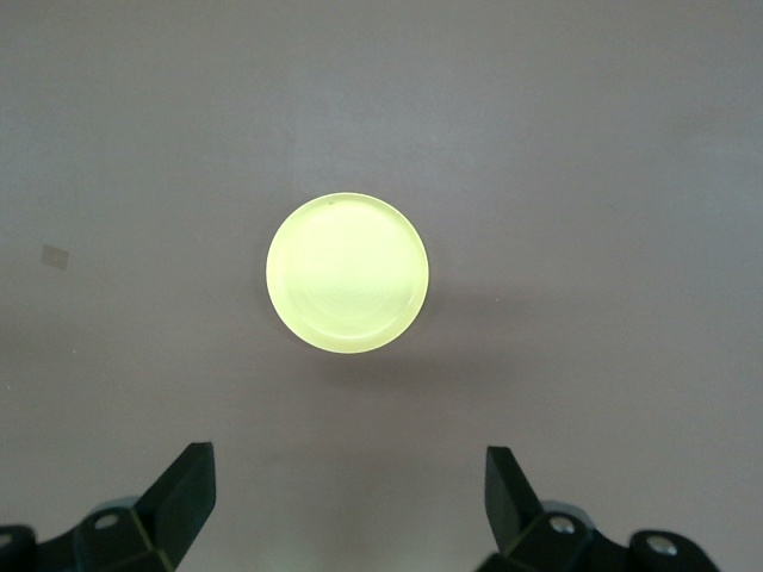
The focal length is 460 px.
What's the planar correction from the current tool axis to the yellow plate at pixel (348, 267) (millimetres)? 27 mm to the left; 39 mm up
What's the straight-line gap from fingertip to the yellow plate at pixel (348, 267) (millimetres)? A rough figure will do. ~387 mm
